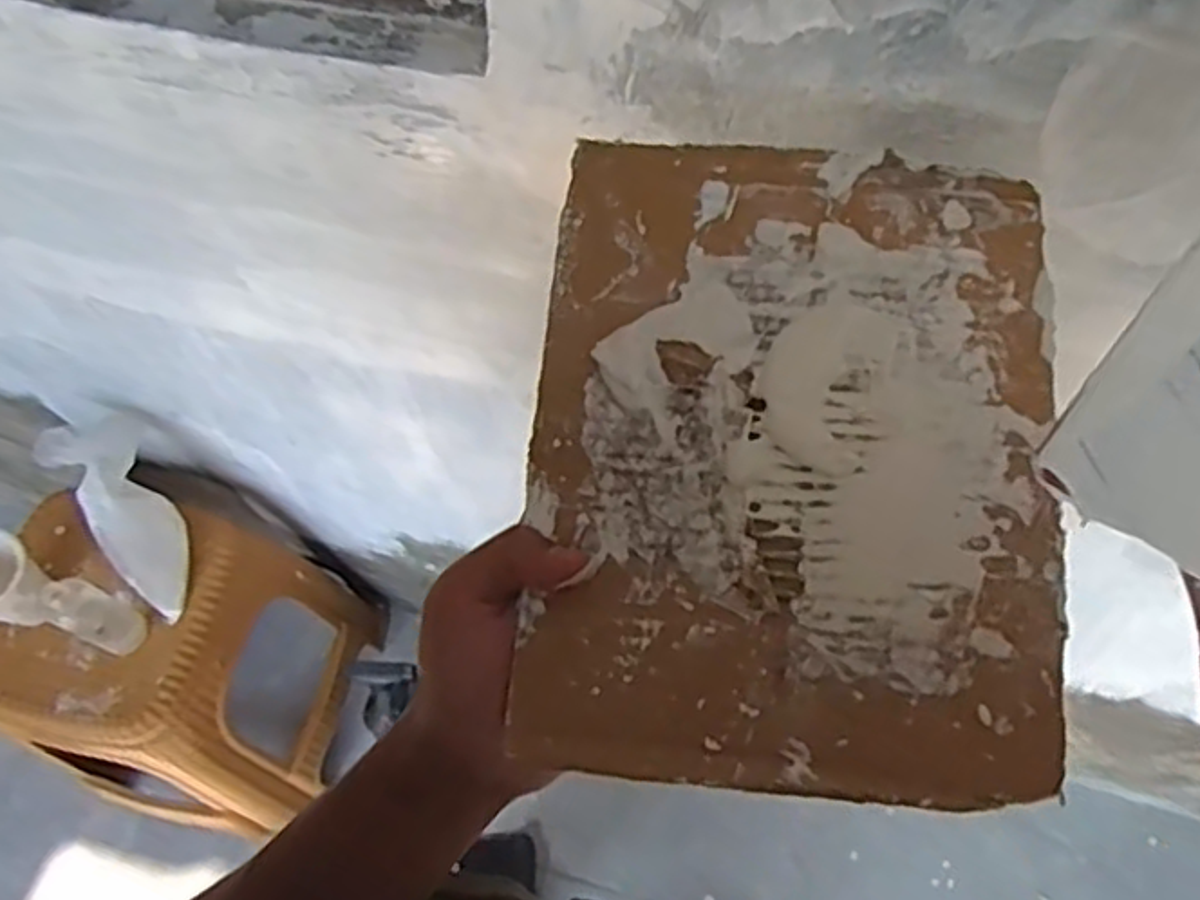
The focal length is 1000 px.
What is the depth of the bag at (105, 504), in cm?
111.2
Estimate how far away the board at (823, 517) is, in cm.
37.0
